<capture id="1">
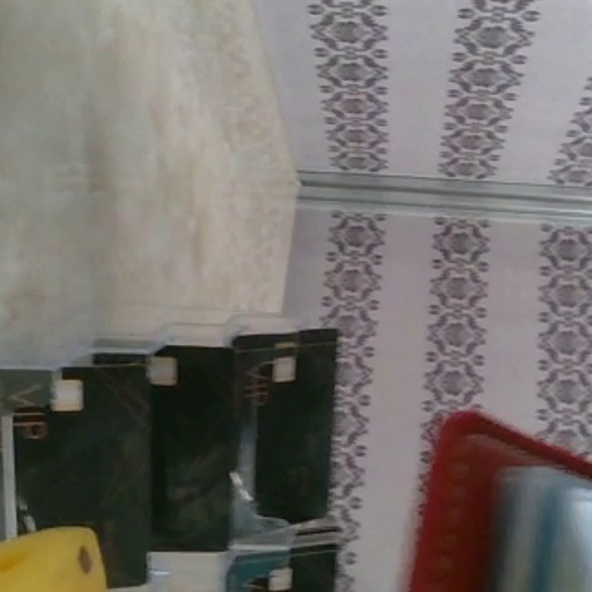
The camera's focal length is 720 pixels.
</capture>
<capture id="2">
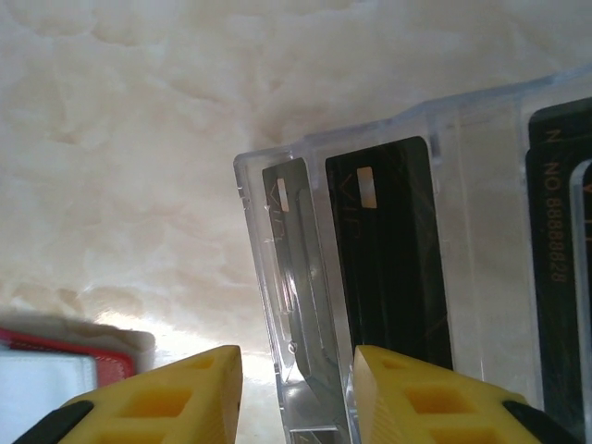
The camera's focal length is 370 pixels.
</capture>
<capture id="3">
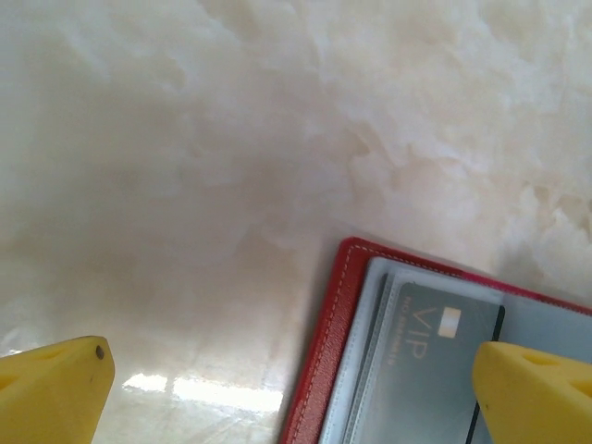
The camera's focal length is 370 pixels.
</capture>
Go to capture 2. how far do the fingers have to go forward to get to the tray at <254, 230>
2.6 inches
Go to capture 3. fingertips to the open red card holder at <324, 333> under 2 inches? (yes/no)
yes
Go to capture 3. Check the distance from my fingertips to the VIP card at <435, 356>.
3.1 inches
